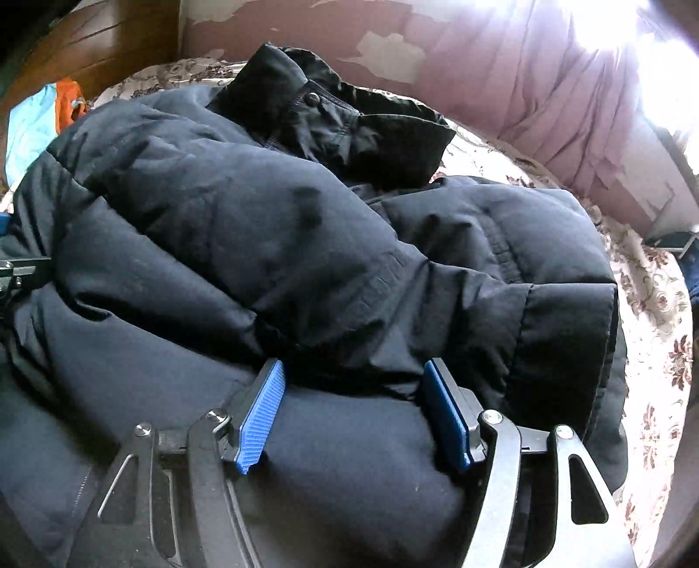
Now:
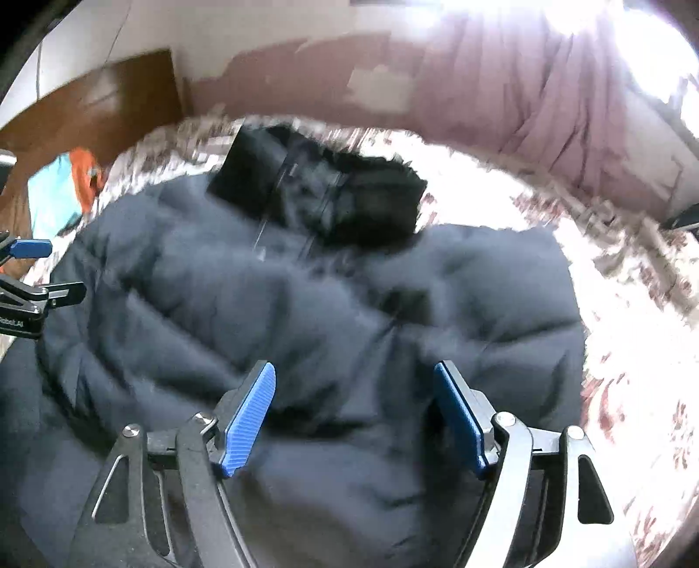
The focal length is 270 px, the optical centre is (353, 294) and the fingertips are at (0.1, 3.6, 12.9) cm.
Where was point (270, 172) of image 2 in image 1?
[287, 90]
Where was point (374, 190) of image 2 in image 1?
[401, 126]
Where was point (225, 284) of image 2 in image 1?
[232, 184]
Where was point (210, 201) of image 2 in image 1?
[211, 113]
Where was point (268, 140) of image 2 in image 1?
[288, 59]
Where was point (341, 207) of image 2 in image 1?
[362, 139]
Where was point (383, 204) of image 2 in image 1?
[410, 141]
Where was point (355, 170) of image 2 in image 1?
[379, 108]
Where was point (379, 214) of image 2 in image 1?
[405, 150]
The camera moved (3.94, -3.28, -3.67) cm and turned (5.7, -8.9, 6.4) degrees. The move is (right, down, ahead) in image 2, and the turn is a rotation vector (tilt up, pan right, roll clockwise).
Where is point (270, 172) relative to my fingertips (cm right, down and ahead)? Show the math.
Match in image 1: (287, 90)
Lens distortion: too large to triangulate
Depth ~ 25.8 cm
Right of the camera ~ -8.9 cm
Down from the camera ~ -13.1 cm
From the fingertips = (right, down, depth) - fingertips = (-8.9, -13.1, 25.8) - (0.1, 3.6, 12.9) = (-9.0, -16.7, 12.9) cm
Between the fingers? no
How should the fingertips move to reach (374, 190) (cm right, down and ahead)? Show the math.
Match in image 1: (401, 126)
Lens distortion: large, but it mostly cancels out here
Corrected for the turn = (401, 126) rotated by (-5.7, 8.9, -6.4) degrees = (424, 150)
Parallax in x = 424 - 374 = 50 px
Pixels from centre = 424 - 353 = 71 px
Depth = (focal length * move right - pixels from centre * move ahead) / parallax = (270 * 3.94 - 71 * (-3.67)) / 50 = (1063.8 - (-260.57)) / 50 = 1324.37 / 50 = 26.5 cm
Right of the camera ~ 2.1 cm
Down from the camera ~ -10.8 cm
From the fingertips = (right, down, depth) - fingertips = (2.1, -10.8, 26.5) - (0.1, 3.6, 12.9) = (2.0, -14.4, 13.6) cm
Between the fingers? no
